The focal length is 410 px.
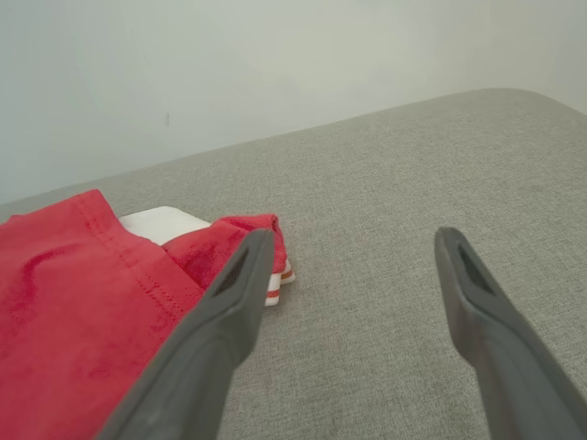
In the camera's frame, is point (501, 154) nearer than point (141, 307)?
No

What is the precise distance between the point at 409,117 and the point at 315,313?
25.6cm

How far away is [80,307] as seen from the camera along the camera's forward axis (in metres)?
0.206

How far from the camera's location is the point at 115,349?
0.186m

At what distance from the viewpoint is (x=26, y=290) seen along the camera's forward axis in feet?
0.733

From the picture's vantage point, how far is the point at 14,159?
585 millimetres

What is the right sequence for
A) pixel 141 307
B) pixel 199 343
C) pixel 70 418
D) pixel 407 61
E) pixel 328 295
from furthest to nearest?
pixel 407 61
pixel 328 295
pixel 141 307
pixel 70 418
pixel 199 343

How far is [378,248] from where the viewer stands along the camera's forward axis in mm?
240

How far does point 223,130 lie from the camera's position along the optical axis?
1.903 ft

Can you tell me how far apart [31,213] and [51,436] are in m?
0.152

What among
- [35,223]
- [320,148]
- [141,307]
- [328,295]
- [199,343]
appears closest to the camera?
[199,343]

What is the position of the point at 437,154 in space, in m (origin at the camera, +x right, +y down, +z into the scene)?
(0.116, -0.053, 0.313)

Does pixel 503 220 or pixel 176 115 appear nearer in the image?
pixel 503 220

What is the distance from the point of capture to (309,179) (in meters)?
0.321

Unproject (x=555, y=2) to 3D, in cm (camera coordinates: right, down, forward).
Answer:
(36.0, -30.4, 49.0)

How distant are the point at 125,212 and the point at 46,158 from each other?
31.5 cm

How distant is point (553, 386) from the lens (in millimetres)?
62

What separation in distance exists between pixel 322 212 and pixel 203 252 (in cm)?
10.0

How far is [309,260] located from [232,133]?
1.243ft

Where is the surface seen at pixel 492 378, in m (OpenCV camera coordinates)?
(0.036, 0.029, 0.070)

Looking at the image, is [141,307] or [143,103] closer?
[141,307]

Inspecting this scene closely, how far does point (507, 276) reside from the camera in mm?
201

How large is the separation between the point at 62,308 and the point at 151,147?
41.2 centimetres
